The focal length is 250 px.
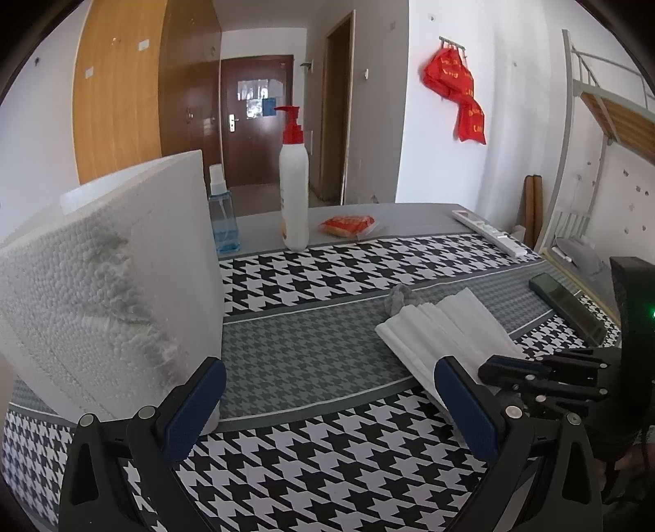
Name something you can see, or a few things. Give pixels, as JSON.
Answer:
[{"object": "white foam block", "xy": [102, 295]}]

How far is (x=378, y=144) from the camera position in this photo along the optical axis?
1.426 meters

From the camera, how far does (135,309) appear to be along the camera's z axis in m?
0.077

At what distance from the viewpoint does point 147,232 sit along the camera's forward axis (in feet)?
0.284

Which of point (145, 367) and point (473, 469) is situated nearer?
point (145, 367)

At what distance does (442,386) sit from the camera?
97mm

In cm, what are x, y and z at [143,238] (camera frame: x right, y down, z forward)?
(-7.7, -1.9, 8.2)

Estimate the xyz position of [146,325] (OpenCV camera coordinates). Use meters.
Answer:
(-0.077, 0.017, 0.084)

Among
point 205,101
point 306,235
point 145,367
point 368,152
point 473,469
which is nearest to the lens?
point 145,367

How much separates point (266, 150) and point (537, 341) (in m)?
3.833

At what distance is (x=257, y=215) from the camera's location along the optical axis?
0.461 meters

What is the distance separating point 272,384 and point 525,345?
26.6cm

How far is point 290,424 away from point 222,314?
0.131m

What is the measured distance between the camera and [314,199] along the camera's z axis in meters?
2.905

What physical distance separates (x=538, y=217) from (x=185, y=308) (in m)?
2.593

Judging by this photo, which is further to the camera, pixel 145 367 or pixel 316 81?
pixel 316 81

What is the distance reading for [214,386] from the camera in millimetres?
93

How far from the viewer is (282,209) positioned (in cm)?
32.3
